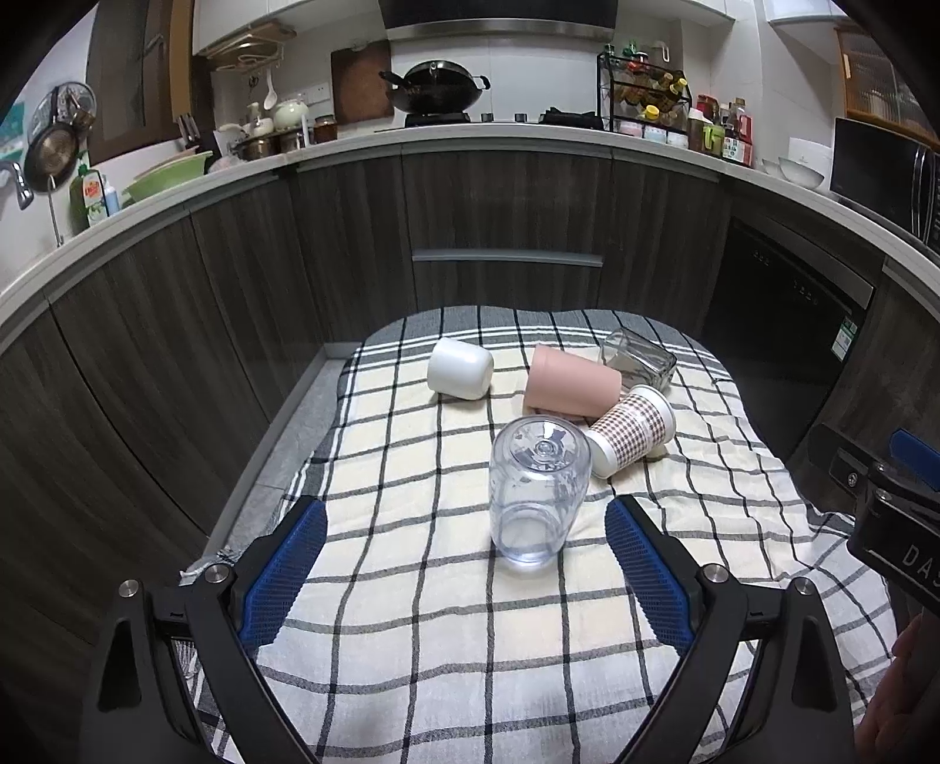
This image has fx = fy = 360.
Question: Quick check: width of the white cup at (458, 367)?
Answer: 0.075 meters

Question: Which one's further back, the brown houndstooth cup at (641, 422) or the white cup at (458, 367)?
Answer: the white cup

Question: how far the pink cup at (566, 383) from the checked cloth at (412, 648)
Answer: 0.298 meters

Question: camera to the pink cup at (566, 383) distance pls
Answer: 0.381 meters

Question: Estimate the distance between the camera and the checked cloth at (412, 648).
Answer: 0.226 meters

